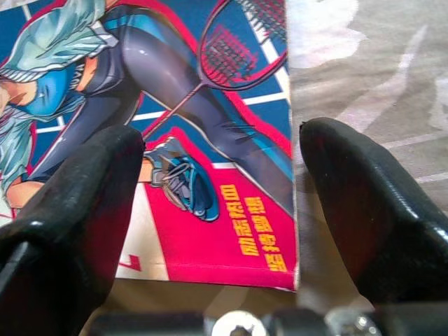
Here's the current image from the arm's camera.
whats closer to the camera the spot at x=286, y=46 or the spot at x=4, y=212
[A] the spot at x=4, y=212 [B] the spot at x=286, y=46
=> B
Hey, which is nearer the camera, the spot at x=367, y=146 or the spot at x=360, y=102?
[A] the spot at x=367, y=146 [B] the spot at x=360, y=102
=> A
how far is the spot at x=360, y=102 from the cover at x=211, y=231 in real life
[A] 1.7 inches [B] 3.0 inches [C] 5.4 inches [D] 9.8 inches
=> B
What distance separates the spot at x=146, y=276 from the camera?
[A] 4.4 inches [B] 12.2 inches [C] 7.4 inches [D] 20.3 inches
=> A
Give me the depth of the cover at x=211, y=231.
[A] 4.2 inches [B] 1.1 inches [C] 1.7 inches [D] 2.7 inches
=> A
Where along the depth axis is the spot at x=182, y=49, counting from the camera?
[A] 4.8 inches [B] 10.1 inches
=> A
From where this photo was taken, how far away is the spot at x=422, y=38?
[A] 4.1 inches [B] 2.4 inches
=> A
